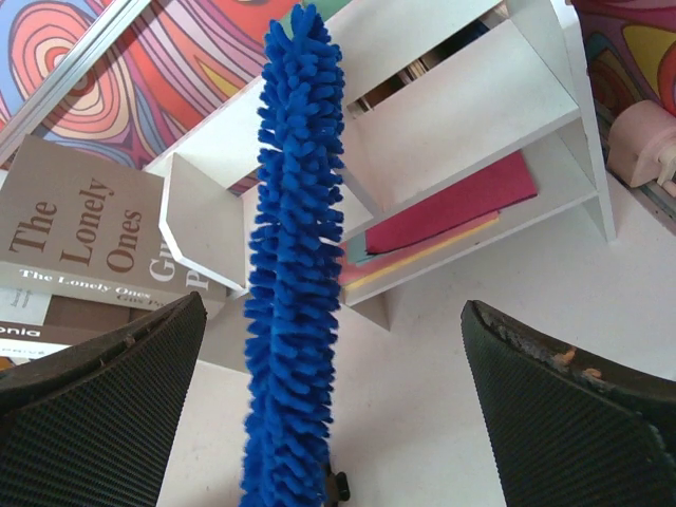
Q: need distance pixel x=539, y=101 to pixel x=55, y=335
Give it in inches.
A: about 19.4 in
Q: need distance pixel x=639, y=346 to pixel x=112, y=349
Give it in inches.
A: about 20.6 in
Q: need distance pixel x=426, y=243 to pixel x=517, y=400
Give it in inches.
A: about 16.0 in
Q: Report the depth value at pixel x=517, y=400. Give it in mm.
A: about 106 mm
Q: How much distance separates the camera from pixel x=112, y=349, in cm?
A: about 9.3 cm
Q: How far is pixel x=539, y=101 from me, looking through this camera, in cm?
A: about 35.3 cm
